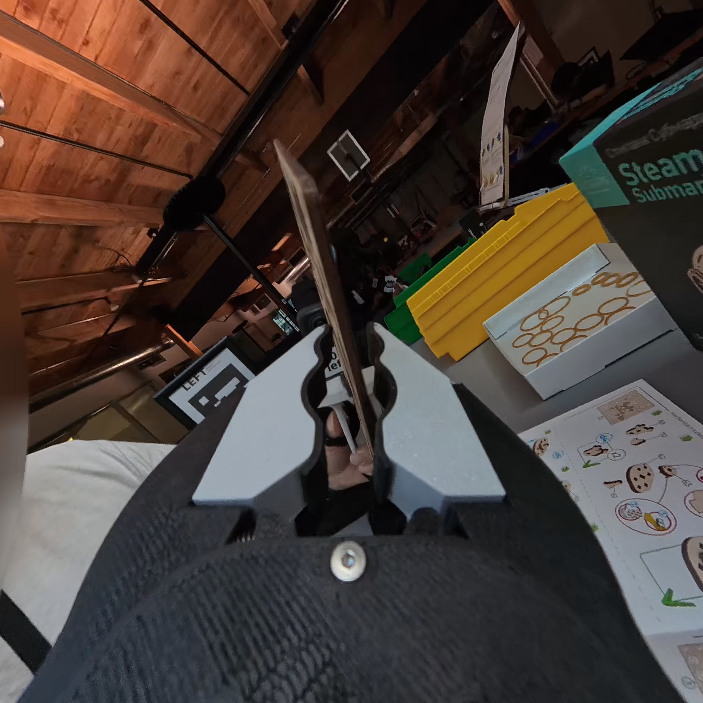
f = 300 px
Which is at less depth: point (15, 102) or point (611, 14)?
Point (15, 102)
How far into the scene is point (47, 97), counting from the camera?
Roughly 2.27 metres
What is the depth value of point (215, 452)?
Roughly 0.07 metres
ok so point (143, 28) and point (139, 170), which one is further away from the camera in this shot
Point (139, 170)
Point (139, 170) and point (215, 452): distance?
Roughly 4.62 metres
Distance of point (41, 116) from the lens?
Roughly 2.35 metres
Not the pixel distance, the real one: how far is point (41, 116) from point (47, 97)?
Roughly 0.17 metres
